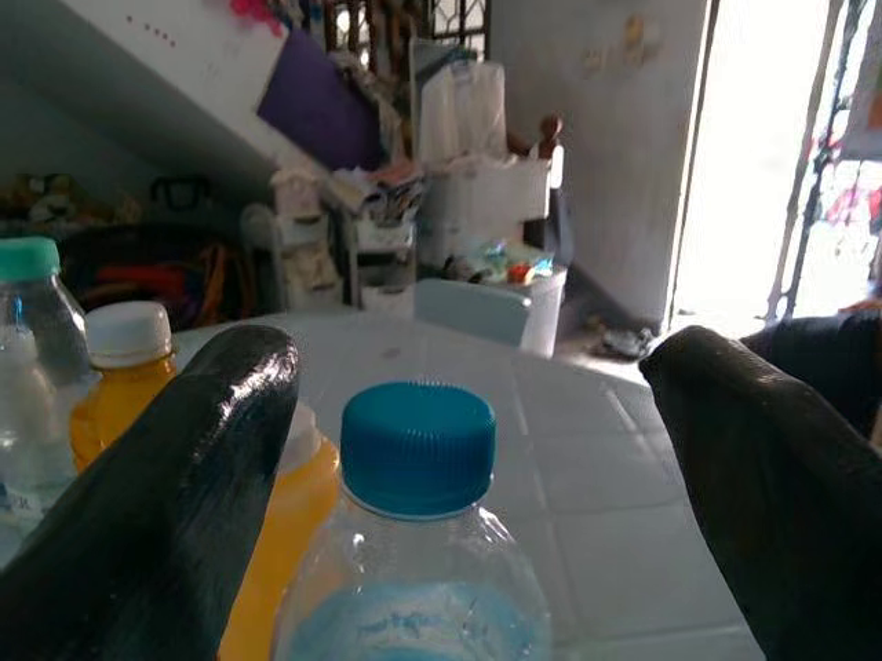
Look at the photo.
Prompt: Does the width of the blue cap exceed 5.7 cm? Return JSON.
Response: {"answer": false}

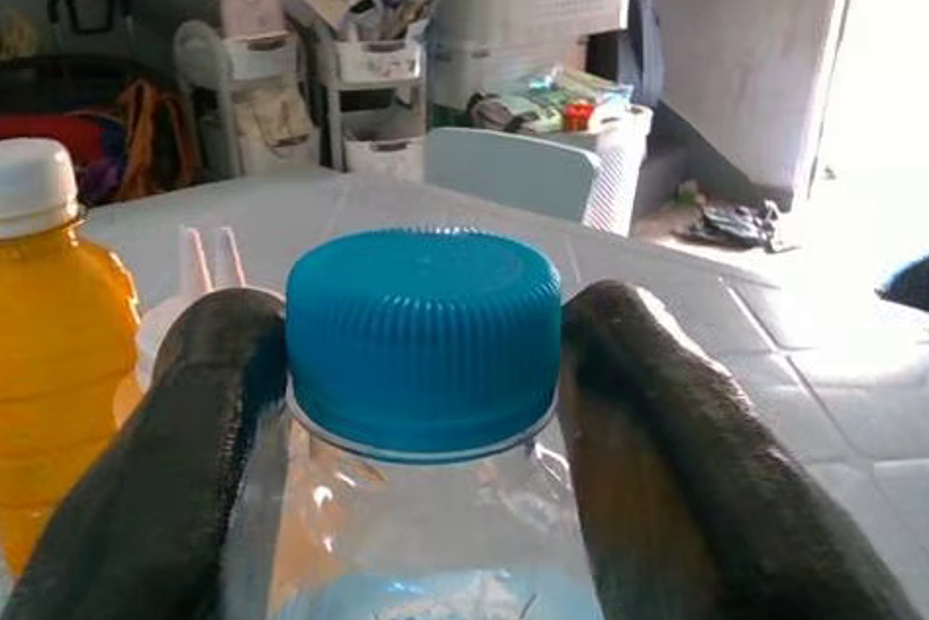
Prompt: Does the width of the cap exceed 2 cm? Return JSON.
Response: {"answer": true}

